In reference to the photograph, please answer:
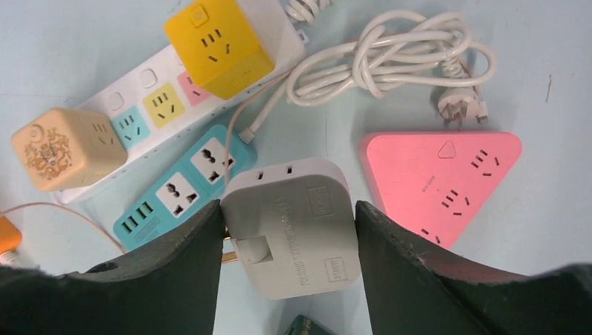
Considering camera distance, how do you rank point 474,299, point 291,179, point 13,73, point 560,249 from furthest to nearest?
point 13,73, point 560,249, point 291,179, point 474,299

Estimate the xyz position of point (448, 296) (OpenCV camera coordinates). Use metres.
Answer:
(0.030, 0.025, 0.061)

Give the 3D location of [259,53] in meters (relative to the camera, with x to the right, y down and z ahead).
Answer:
(-0.028, -0.087, 0.244)

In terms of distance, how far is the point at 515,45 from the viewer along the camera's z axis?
29.8 centimetres

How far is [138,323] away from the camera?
0.063 meters

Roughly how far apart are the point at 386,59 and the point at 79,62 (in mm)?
326

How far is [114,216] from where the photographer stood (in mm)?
349

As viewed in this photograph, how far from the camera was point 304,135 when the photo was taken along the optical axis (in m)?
0.322

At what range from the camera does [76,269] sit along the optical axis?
35.5cm

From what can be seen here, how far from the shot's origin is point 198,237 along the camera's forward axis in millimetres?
102

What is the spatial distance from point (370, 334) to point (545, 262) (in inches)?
7.05

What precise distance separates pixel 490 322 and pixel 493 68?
0.278 meters

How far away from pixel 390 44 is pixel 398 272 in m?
0.223

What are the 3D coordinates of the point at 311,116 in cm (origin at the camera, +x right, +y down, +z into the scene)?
(1.5, -5.1, 32.1)

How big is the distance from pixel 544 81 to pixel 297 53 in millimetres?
229

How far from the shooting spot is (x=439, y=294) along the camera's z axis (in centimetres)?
6.5

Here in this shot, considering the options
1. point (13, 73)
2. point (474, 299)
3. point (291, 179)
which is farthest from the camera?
point (13, 73)

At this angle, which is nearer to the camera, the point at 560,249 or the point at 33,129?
the point at 33,129

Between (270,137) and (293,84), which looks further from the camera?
(270,137)

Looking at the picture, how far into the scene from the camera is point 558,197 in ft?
0.973

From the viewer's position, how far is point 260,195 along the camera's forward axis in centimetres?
13.0

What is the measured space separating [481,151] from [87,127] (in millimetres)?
340
